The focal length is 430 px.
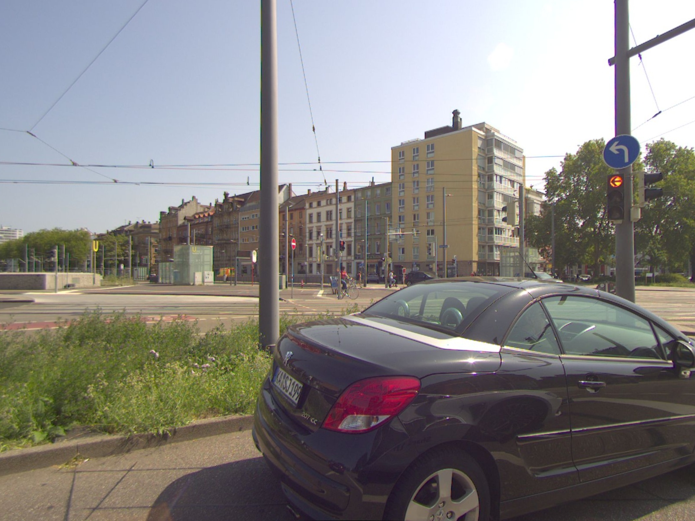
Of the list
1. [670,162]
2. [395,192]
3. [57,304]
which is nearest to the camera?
[57,304]

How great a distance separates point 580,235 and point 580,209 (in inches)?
192

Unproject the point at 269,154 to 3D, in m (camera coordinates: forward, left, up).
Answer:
(6.04, 1.09, 1.43)

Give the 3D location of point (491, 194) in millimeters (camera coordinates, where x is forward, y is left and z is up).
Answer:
(67203, -22872, 9996)

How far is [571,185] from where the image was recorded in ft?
202

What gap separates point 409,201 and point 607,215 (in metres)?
65.7

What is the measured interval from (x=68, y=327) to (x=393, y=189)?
71.2 m

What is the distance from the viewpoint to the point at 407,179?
7282 centimetres

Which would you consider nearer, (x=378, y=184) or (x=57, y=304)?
(x=57, y=304)

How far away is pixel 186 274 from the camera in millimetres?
46248

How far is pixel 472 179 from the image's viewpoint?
215 ft

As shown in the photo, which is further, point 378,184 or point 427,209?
point 378,184

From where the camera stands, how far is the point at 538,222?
61.7 metres

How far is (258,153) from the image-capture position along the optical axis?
598 cm

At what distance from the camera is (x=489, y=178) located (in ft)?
221

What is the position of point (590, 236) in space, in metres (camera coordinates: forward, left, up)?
(59.21, -34.04, 3.22)

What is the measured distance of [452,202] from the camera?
219 ft

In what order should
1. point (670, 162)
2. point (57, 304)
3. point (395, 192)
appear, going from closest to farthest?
point (57, 304) < point (670, 162) < point (395, 192)

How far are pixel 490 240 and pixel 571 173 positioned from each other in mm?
14522

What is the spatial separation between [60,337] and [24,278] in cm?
3768

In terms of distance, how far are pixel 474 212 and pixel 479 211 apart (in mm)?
2919

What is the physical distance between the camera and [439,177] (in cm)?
6843
